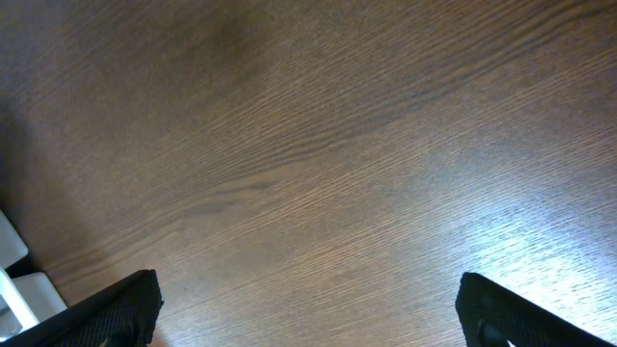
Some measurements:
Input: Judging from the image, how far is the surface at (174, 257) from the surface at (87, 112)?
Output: About 160 mm.
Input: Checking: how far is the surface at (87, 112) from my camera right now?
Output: About 291 mm.
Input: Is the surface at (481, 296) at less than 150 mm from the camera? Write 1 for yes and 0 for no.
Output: 1
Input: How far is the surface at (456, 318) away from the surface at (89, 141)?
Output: About 371 mm.
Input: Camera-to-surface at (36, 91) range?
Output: About 296 mm.
